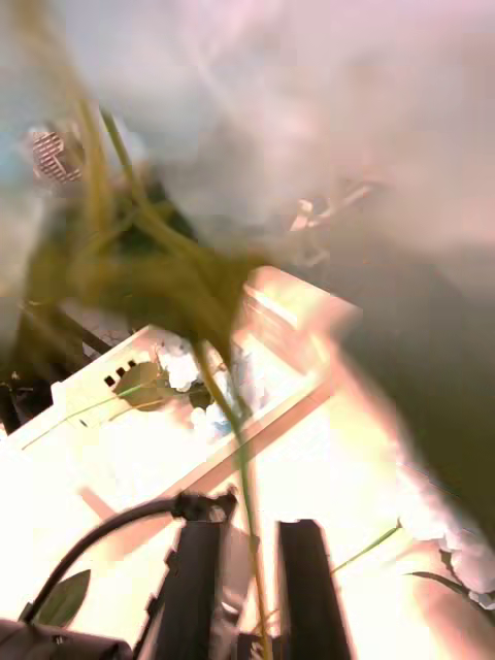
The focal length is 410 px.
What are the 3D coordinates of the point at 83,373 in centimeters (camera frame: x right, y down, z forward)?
(-27.5, 7.3, 69.8)

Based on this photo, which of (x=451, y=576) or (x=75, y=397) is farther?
(x=75, y=397)

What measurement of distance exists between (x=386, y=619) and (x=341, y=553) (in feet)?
0.234

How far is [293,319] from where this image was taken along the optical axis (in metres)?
0.580

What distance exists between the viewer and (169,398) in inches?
28.67

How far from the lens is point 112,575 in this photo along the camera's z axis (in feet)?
1.701

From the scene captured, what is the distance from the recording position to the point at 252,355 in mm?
730

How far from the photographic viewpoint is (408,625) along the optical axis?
36.9 centimetres

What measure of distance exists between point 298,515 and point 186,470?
0.523 feet

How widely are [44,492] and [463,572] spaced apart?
2.044 ft

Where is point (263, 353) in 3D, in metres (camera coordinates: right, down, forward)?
(0.038, 0.039, 0.723)

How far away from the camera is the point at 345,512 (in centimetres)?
46.9

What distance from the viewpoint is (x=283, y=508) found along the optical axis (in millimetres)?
500

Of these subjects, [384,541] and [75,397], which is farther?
[75,397]

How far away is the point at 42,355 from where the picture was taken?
1015 mm

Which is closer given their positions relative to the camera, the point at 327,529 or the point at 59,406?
the point at 327,529

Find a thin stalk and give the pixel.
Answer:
(241, 474)

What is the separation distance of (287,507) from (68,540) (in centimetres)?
33.3
